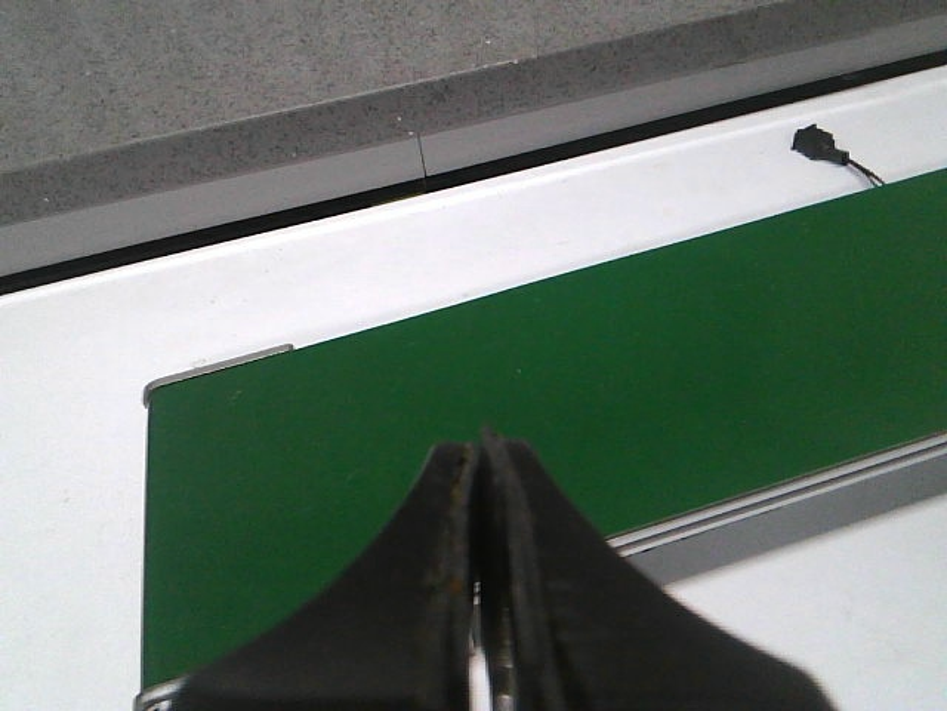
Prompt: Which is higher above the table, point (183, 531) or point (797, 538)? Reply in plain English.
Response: It's point (183, 531).

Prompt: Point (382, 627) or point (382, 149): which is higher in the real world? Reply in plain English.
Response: It's point (382, 627).

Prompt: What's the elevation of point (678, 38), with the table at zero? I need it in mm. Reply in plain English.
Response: It's 83 mm up.

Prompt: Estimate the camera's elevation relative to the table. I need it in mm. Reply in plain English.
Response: It's 354 mm up.

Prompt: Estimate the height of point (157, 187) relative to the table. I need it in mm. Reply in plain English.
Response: Its height is 58 mm.

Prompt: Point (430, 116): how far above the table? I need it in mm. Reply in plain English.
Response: Its height is 66 mm.

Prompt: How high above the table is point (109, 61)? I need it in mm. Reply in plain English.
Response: Its height is 98 mm.

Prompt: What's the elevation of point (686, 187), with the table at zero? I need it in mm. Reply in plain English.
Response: It's 0 mm up.

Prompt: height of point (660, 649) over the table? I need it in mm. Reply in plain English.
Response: Its height is 288 mm.

